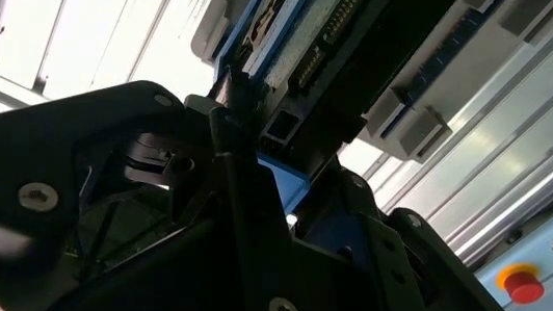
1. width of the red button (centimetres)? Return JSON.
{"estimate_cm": 2.8}
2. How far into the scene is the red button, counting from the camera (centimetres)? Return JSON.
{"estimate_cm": 36.4}
